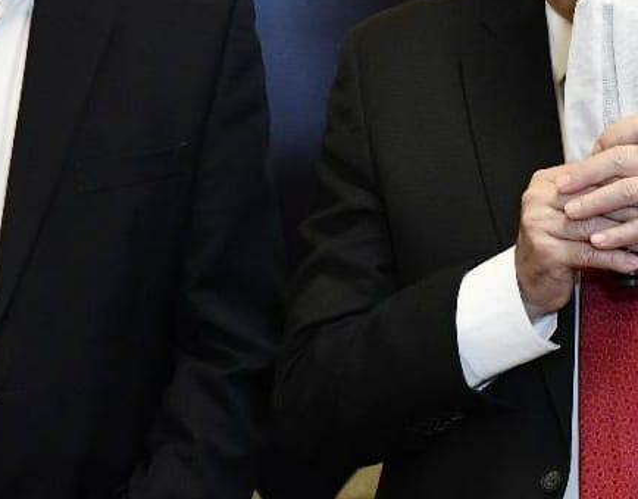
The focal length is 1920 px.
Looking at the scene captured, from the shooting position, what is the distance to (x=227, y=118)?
8.41 feet

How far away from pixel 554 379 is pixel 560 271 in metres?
0.19

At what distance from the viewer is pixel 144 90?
252cm

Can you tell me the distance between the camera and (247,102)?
2595 mm

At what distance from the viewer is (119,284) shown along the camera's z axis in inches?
97.8

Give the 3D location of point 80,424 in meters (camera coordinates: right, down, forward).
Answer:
(-0.31, 0.22, 2.48)

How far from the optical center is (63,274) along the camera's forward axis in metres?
2.45

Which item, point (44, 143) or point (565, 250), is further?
point (44, 143)

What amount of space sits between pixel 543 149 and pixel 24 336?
691 mm

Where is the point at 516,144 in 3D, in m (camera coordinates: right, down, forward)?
(0.24, -0.13, 2.33)

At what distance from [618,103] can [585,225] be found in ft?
0.45

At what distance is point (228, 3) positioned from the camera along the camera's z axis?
260 centimetres

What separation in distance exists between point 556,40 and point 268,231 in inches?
18.7

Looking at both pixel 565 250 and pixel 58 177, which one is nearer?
pixel 565 250

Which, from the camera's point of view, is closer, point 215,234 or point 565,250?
point 565,250

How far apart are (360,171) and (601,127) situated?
0.38 meters

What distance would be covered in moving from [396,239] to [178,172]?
341 millimetres

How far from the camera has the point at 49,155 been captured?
2452 mm

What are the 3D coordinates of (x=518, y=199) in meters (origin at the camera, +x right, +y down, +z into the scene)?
(0.24, -0.06, 2.30)

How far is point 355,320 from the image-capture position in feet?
7.58

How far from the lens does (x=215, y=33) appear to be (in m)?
2.58
